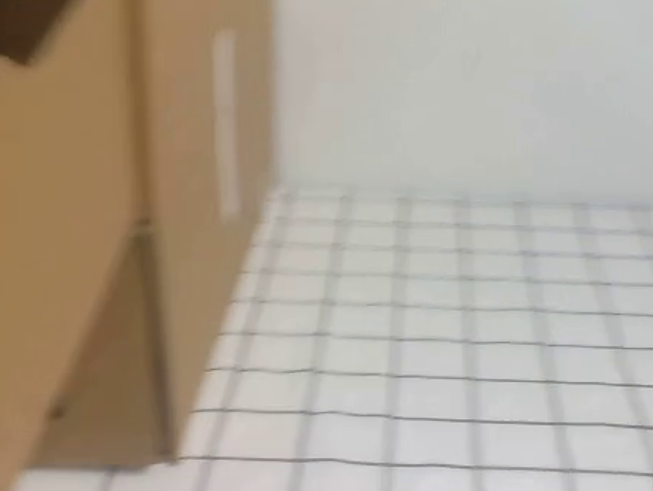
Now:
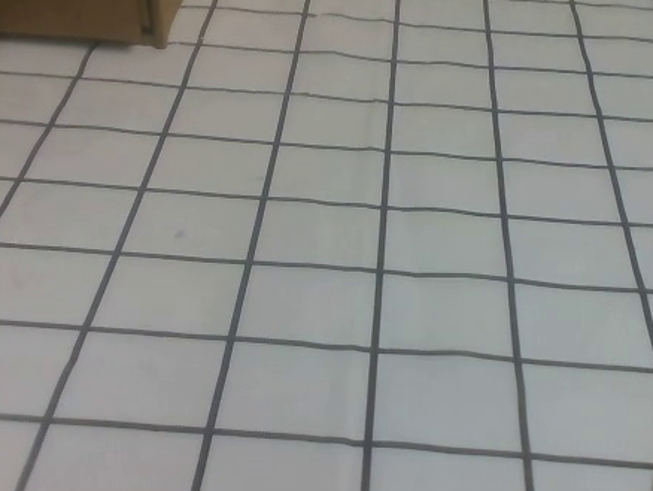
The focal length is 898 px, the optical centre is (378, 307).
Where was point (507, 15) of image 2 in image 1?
[488, 403]
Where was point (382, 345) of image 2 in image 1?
out of view
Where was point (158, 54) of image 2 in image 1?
[172, 471]
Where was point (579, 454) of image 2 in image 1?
out of view
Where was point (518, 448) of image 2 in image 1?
out of view
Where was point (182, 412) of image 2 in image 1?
out of view
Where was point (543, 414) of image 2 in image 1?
out of view
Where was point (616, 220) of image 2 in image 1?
out of view
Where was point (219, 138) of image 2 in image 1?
out of view
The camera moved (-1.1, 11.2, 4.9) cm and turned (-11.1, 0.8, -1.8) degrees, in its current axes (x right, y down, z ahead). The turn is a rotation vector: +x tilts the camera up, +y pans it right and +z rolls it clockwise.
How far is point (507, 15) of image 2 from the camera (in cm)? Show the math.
Same point in image 1: (488, 403)
Lens distortion: small
With the camera's turn undone = (488, 403) rotated by (11.1, -0.8, 1.8) degrees = (475, 232)
Disparity in y = 232 - 15 = 217 px
Pixels from centre = 232 - 307 = -75 px
Depth = (focal length × move down - pixels from centre × move ahead) / disparity = (898 × 11.2 - (-75) × 4.9) / 217 = (10057.6 - (-367.5)) / 217 = 10425.1 / 217 = 48.0 cm
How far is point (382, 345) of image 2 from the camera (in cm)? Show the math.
Same point in image 1: out of view, so can't triangulate
Depth ≈ 30.1 cm
